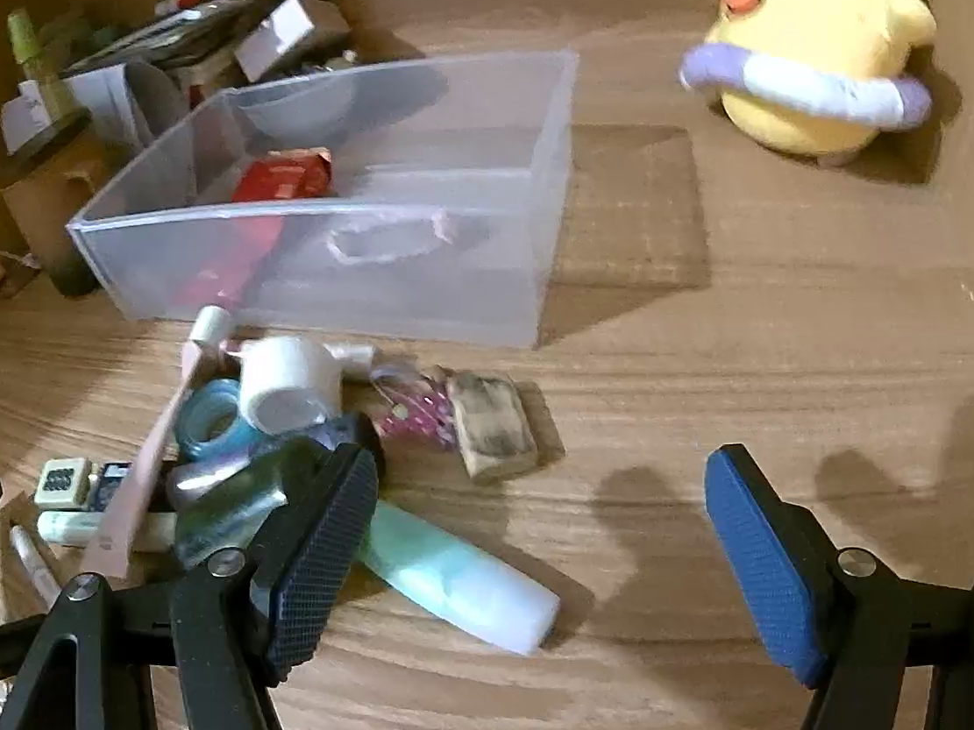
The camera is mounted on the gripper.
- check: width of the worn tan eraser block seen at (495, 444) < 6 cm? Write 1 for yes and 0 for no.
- 1
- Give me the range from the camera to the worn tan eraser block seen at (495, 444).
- Close to 17.7 cm.
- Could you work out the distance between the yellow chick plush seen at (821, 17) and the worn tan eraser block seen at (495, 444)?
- It's about 26.7 cm.
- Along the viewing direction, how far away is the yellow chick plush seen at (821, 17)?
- Close to 22.8 cm.
